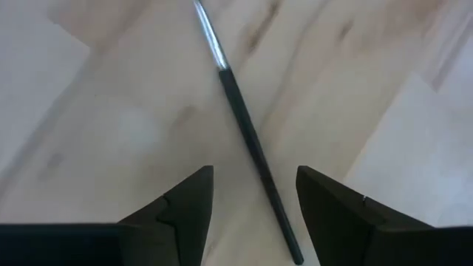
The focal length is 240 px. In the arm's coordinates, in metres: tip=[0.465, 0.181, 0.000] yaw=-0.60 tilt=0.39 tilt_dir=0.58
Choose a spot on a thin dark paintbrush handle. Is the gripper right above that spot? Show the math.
Thin dark paintbrush handle: pixel (227, 77)
Where the gripper would land: (256, 174)
Offset right in the image ≈ -0.014 m
Offset up in the image ≈ 0.046 m
Image right, in the arm's axes = (cos(yaw), sin(yaw)) = (cos(-0.60), sin(-0.60)) = (0.825, -0.565)
Image up, in the arm's axes = (-sin(yaw), cos(yaw)) = (0.565, 0.825)
Move = offset right · image right + offset up · image up = -0.014 · (0.825, -0.565) + 0.046 · (0.565, 0.825) = (0.014, 0.046) m
Goal = tip + move = (0.465, 0.181) + (0.014, 0.046) = (0.479, 0.227) m
Distance to move = √(0.014² + 0.046²) = 0.048 m
Lined up (within 0.02 m)? 0.048 ≥ 0.02, so no
